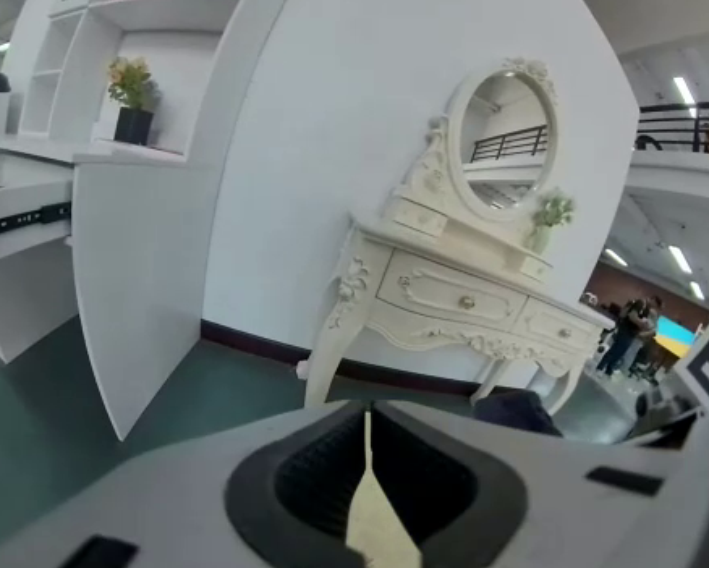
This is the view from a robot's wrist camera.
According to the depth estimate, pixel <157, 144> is 0.715m from the camera.
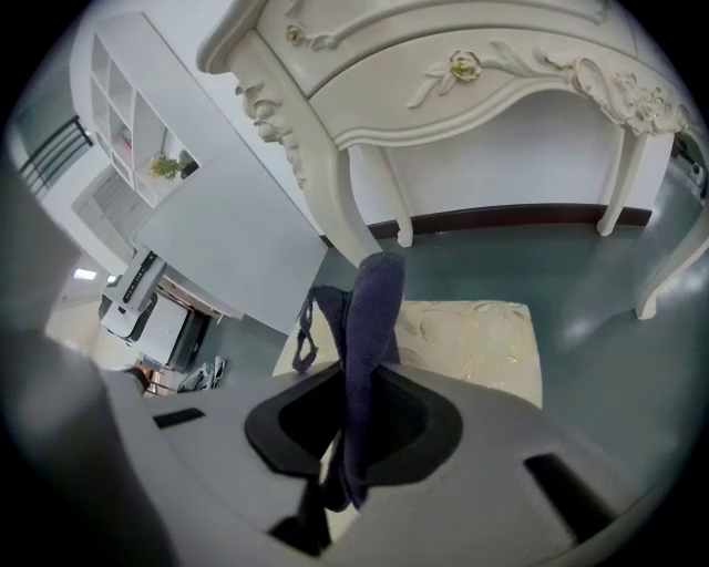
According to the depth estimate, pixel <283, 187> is 0.753m from the camera.
